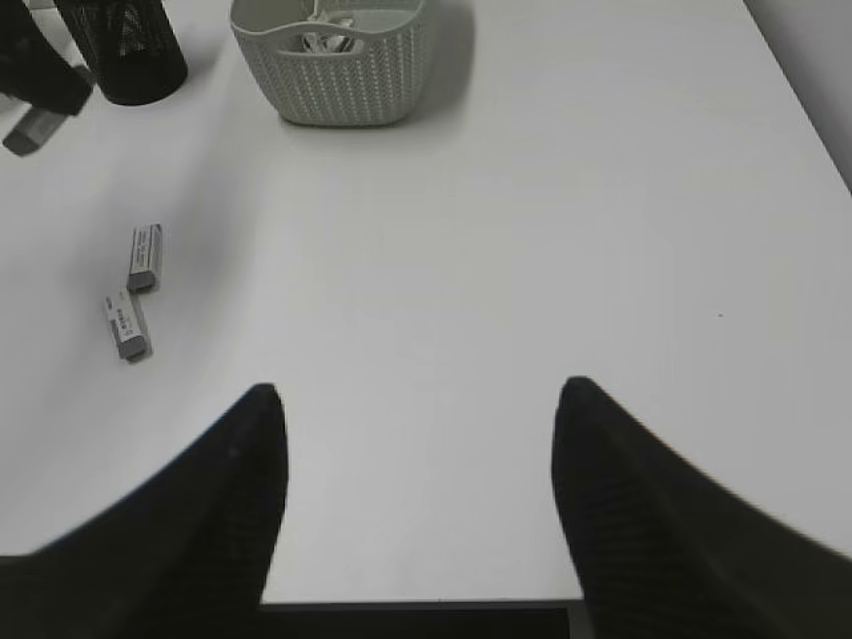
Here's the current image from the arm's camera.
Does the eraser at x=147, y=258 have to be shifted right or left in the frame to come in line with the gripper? right
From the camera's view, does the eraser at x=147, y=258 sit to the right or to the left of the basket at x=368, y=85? left
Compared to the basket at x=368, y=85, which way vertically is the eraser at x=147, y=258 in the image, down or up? down
